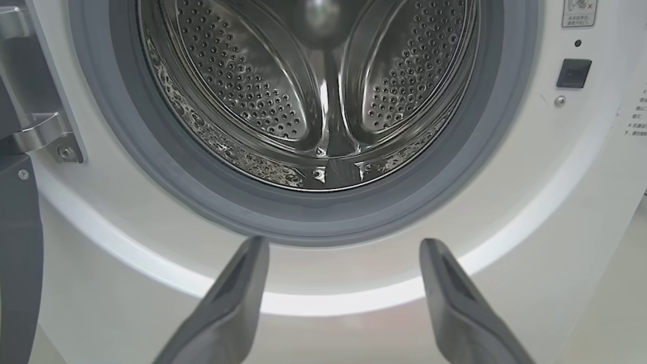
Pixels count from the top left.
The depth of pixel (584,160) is 28.7 cm.
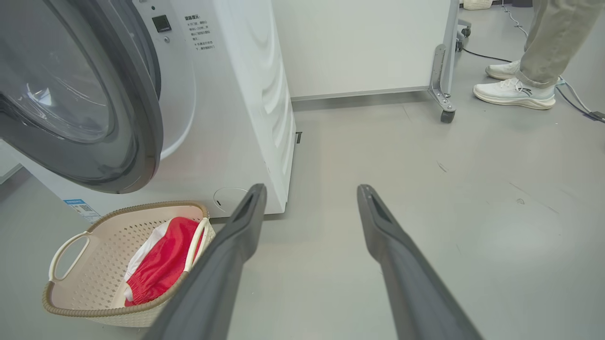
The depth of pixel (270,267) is 51.1 cm.
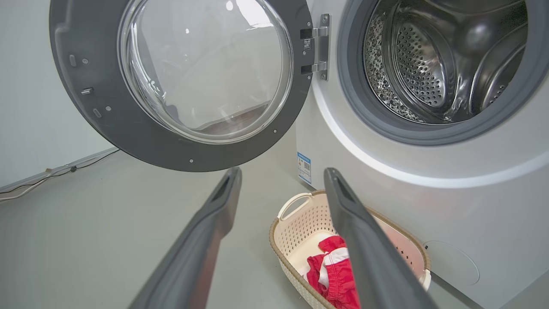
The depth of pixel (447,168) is 36.1 cm.
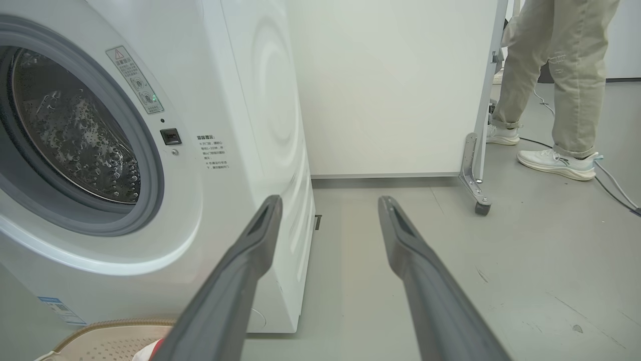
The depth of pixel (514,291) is 56.4 cm.
